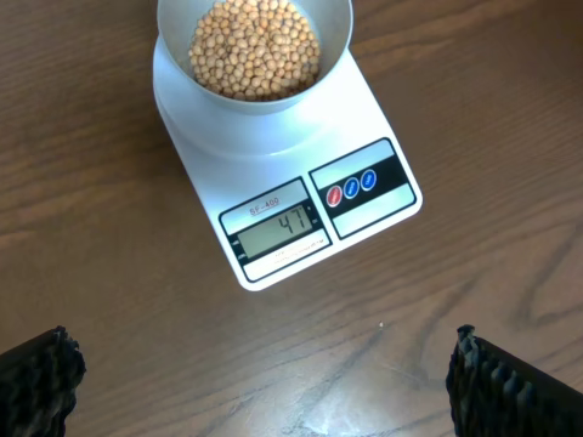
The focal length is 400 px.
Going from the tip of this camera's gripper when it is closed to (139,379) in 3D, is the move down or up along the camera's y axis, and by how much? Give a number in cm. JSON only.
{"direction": "down", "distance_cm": 8.2}

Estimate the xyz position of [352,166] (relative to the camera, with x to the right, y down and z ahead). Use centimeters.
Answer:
(4.5, -3.8, 29.6)

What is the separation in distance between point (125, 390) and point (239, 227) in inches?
5.60

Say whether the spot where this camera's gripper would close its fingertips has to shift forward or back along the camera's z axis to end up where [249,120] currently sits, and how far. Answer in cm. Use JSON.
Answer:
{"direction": "forward", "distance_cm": 16.6}

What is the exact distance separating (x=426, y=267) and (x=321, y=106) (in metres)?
0.147

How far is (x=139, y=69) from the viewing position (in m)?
0.312

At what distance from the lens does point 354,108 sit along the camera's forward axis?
301 millimetres

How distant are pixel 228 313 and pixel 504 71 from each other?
306 millimetres

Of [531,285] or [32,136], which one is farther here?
[531,285]

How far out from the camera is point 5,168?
11.34 inches

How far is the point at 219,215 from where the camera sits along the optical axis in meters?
0.279

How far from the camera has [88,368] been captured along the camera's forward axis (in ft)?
0.895

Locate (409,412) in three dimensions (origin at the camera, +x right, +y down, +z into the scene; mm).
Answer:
(86, 142, 293)

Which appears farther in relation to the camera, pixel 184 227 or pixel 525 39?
pixel 525 39

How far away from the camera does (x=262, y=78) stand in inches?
10.34

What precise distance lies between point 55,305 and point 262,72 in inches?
8.79

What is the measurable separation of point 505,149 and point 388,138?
109mm

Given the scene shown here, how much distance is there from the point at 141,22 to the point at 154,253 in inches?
7.55

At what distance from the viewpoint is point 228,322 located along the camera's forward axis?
0.948 feet

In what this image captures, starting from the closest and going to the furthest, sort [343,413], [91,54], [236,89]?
[236,89], [343,413], [91,54]

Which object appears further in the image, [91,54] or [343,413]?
[91,54]

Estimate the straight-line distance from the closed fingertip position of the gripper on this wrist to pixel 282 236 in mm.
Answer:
193

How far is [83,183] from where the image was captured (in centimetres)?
29.3

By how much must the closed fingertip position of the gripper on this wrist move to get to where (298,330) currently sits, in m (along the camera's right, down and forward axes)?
(0.011, 0.049, 0.198)

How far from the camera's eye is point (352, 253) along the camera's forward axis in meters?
0.307

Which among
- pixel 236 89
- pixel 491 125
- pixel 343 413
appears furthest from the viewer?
pixel 491 125

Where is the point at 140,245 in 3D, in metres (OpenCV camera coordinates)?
(-0.114, 0.021, 0.290)
